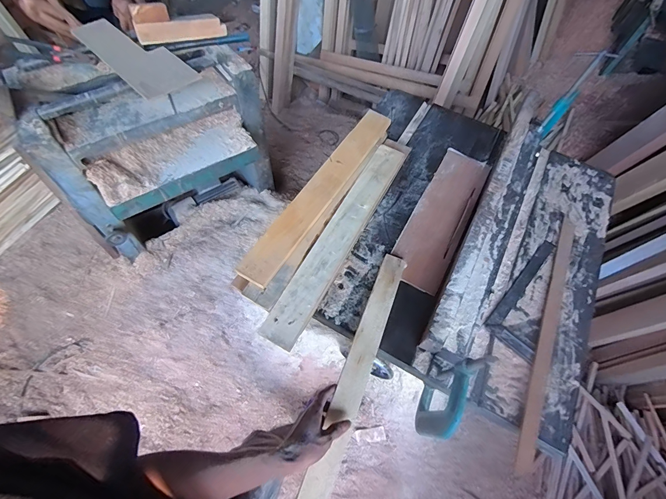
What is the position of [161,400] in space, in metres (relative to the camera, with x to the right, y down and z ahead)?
(-0.634, 0.561, 1.236)

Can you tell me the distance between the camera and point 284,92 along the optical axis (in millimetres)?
1934

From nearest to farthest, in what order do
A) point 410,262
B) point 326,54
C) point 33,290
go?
1. point 410,262
2. point 33,290
3. point 326,54

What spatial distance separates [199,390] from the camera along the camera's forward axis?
1240mm

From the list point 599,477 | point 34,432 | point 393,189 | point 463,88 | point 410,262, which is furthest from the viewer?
point 463,88

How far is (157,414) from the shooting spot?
1.20m

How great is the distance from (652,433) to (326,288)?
4.767 ft

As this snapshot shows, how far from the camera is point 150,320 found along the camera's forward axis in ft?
4.34

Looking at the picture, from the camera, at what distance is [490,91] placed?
1963 millimetres

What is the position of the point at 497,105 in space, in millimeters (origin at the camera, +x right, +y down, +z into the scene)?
(969, -845, 1960)

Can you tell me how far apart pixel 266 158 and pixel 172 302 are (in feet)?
2.25

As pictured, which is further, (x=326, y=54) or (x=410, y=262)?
(x=326, y=54)

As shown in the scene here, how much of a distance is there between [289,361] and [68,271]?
4.021 feet

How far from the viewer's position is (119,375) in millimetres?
1298

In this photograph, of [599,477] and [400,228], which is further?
[599,477]

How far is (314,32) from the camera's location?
2.46m

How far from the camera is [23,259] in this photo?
1.73 m

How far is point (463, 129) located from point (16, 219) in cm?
225.9

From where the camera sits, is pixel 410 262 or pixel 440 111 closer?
pixel 410 262

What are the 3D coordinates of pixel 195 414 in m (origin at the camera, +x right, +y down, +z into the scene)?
(-0.503, 0.601, 1.217)

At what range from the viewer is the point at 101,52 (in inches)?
42.08

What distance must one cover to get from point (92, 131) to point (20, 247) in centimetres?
122.8

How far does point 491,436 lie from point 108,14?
3066 millimetres
